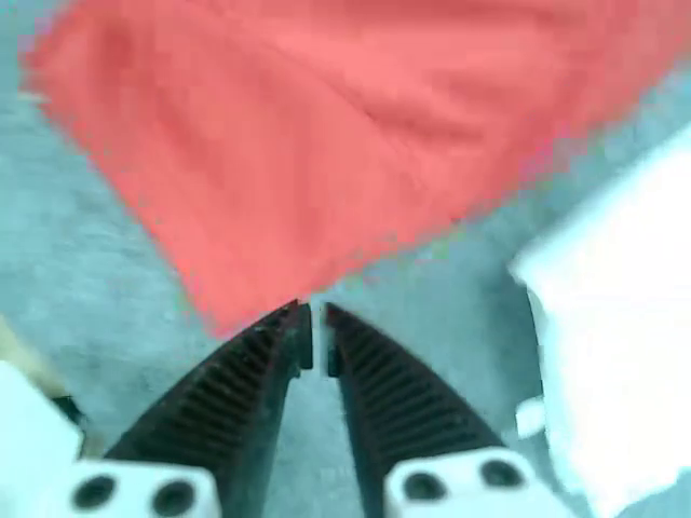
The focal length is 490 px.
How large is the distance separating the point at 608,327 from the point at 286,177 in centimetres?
14.2

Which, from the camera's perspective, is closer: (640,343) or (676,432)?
(640,343)

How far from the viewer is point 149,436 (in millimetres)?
85

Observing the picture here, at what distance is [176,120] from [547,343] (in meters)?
0.16

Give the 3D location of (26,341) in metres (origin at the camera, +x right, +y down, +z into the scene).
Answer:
(-0.115, 0.033, 0.180)

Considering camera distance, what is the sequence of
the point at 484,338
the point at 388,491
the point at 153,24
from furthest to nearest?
the point at 484,338 > the point at 153,24 > the point at 388,491

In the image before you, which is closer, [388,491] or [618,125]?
[388,491]

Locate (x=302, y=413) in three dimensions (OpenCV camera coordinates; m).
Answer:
(-0.016, 0.071, 0.215)

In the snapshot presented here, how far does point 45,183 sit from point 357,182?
10.7 cm

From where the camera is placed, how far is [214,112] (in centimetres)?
16.8

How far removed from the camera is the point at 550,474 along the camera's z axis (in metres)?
0.27

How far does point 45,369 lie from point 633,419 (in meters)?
0.25

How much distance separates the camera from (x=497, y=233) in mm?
207

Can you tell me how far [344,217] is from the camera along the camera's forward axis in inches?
7.48

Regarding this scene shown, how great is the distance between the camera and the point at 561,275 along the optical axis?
0.18 m

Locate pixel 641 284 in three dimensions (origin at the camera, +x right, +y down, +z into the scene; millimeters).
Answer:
(121, 13, 198)

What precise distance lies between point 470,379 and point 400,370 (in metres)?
0.14

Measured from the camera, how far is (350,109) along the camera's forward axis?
0.18 metres

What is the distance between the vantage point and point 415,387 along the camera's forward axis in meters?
0.10

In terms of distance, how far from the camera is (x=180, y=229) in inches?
6.99

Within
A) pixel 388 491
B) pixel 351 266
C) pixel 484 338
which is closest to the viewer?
pixel 388 491

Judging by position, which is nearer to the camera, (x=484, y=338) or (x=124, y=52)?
(x=124, y=52)

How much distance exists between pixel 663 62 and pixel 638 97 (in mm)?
17
